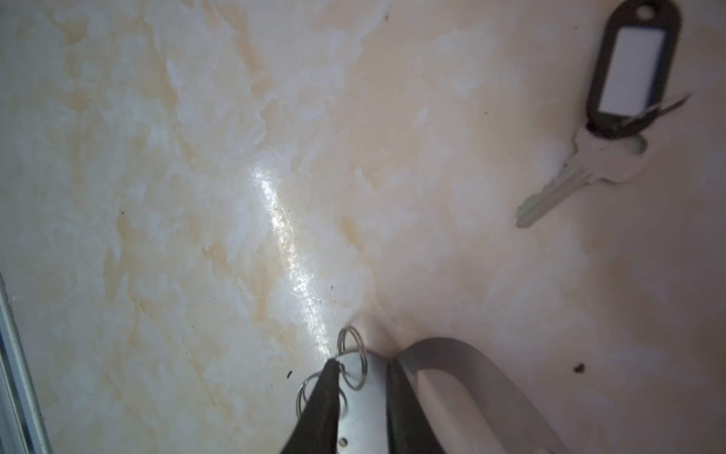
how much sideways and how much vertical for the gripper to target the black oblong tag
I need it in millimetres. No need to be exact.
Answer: right: 103 mm, up: 108 mm
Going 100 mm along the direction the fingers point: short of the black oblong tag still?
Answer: no
